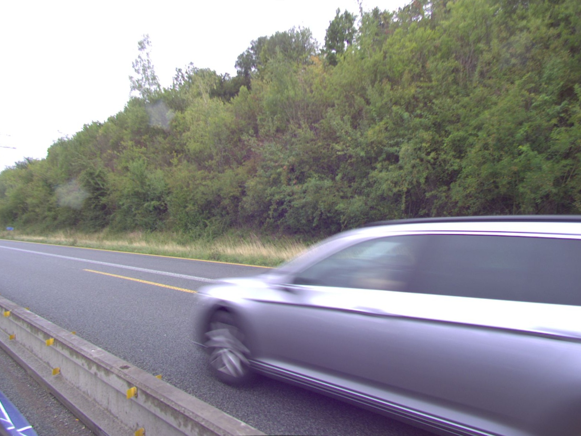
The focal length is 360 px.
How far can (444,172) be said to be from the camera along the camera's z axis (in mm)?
12227

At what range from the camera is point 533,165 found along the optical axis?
33.1ft

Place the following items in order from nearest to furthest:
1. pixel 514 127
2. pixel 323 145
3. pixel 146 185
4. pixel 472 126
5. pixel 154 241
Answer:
pixel 514 127 → pixel 472 126 → pixel 323 145 → pixel 154 241 → pixel 146 185

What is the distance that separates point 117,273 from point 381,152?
33.1ft

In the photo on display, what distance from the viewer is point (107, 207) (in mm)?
28691

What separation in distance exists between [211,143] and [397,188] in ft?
49.5

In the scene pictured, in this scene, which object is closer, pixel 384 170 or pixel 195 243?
pixel 384 170

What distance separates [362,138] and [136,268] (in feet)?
31.4

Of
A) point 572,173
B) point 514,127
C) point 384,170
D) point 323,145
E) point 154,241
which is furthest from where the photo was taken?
point 154,241

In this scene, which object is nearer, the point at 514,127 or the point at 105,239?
the point at 514,127

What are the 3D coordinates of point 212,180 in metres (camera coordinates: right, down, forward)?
(-4.65, -2.19, 21.41)

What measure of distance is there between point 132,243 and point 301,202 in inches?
486

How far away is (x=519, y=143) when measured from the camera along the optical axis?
10035 mm

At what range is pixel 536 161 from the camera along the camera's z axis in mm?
9260

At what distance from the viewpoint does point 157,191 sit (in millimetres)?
23668

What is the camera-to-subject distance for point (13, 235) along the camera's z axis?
131 feet

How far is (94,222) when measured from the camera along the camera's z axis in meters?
28.9

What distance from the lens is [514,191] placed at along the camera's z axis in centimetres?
1042

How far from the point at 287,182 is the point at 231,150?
27.9 feet

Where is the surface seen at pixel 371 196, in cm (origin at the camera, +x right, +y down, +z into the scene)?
(340, -88, 1527)

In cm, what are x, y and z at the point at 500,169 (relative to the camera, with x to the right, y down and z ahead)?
(568, -129, 995)

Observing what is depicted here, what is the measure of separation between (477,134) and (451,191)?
1936 mm

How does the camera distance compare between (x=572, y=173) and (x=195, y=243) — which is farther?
(x=195, y=243)
